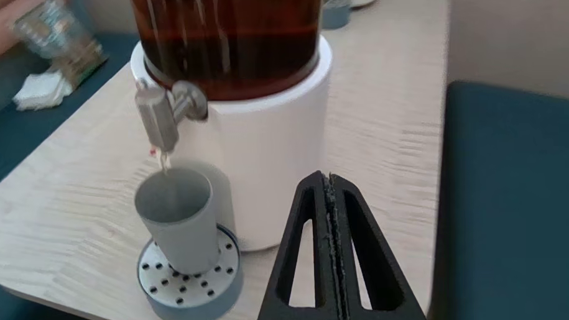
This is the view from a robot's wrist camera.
- I'm curious how long the cup is. Tell me briefly.
- Measured end to end, the cup is approximately 11.8 cm.
- Please tell me whether the cup or the tap is farther from the camera. Use a full sentence.
- Between the cup and the tap, the object deeper in the scene is the cup.
- Does a 2.8 cm opening suffice to grasp the cup across its width? Write 1 for yes and 0 for no.
- 0
